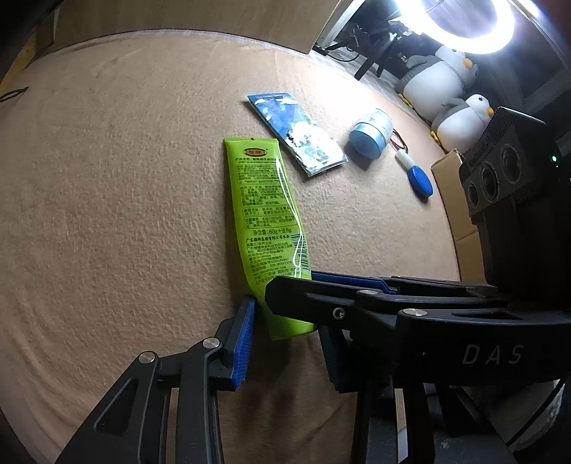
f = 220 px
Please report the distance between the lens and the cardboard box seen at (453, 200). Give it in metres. 0.273 m
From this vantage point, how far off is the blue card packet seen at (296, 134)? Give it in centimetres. 19.3 cm
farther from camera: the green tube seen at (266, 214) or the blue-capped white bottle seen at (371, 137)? the blue-capped white bottle
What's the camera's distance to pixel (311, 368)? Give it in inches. 5.4 in
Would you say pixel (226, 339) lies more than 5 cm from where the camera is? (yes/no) yes
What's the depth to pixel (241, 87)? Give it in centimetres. 19.9 cm
